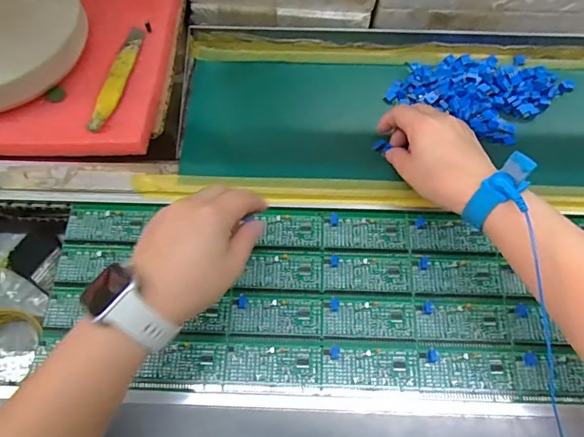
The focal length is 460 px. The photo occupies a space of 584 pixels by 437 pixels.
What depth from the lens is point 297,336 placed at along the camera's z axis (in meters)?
0.393

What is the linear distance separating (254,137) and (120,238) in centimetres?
16.4

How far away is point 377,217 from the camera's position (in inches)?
17.27

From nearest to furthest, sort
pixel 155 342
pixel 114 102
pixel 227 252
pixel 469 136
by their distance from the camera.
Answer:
pixel 155 342
pixel 227 252
pixel 469 136
pixel 114 102

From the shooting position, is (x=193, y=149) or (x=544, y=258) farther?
(x=193, y=149)

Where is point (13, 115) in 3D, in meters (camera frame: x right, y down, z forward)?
(-0.267, -0.098, 0.436)

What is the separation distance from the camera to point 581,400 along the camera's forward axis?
1.212ft

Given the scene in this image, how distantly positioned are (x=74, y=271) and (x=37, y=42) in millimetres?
220

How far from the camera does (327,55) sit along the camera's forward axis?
20.04 inches

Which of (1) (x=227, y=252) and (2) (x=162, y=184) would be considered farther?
(2) (x=162, y=184)

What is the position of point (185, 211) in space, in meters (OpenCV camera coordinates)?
(-0.072, -0.005, 0.309)

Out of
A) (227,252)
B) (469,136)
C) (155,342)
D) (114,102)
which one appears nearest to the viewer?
(155,342)

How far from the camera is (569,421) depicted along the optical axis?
1.206 feet

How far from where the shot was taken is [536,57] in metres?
0.506

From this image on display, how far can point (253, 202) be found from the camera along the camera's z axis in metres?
0.345

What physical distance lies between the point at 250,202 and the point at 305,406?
0.167 m

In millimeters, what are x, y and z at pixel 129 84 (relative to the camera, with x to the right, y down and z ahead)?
(-160, -131, 449)

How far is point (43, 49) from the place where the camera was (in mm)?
430

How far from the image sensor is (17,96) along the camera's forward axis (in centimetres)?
41.4

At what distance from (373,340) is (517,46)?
0.363m

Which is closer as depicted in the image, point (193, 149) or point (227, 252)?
point (227, 252)

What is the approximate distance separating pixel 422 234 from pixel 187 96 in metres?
0.281

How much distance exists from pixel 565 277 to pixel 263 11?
435mm
